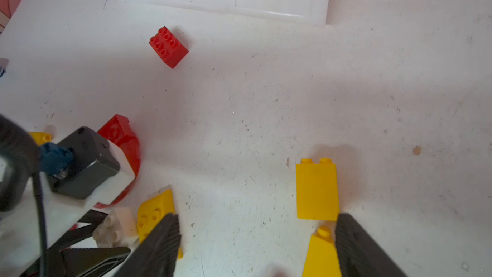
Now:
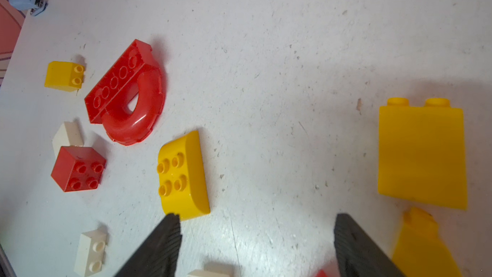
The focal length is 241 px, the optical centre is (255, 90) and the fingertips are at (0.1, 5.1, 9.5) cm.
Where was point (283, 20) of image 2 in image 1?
[237, 103]
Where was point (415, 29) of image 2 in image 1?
[316, 113]
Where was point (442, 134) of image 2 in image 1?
[326, 179]
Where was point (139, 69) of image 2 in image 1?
[119, 139]
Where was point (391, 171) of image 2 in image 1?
[303, 203]
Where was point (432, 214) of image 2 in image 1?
[331, 229]
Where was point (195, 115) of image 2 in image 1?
[168, 175]
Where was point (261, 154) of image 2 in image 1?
[224, 203]
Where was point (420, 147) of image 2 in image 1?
[317, 187]
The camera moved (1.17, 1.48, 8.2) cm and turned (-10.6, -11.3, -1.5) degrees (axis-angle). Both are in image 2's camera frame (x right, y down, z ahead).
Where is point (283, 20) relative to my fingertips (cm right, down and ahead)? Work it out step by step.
In image 1: (237, 103)
Lens distortion: small, but non-square pixels can throw off triangulation
Depth ≈ 19.6 cm
Right of the camera ≈ 2.3 cm
Down from the camera ≈ -5.3 cm
Offset = (right, down, depth) - fingertips = (2.3, -5.3, 19.6) - (0.1, 5.1, 9.5) = (2.2, -10.4, 10.1) cm
Is that point where the fingertips would close? no
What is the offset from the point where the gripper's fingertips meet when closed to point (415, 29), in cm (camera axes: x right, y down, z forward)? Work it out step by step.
In image 1: (316, 113)
Lens distortion: small
With the camera's turn undone = (316, 113) rotated by (10.6, 11.3, 1.5) degrees = (370, 71)
Disparity in x = 370 - 415 = -45 px
Pixels from centre = 370 - 255 = 115 px
Depth = (focal length · move right - pixels from centre · move ahead) / disparity = (241 · 1.17 - 115 · 8.2) / (-45) = (281.97 - 943) / (-45) = -661.03 / (-45) = 14.7 cm
Right of the camera ≈ 9.8 cm
Down from the camera ≈ -3.5 cm
Offset = (right, down, depth) - fingertips = (9.8, -3.5, 14.7) - (0.1, 5.1, 9.5) = (9.7, -8.6, 5.2) cm
Is that point where the fingertips would close? no
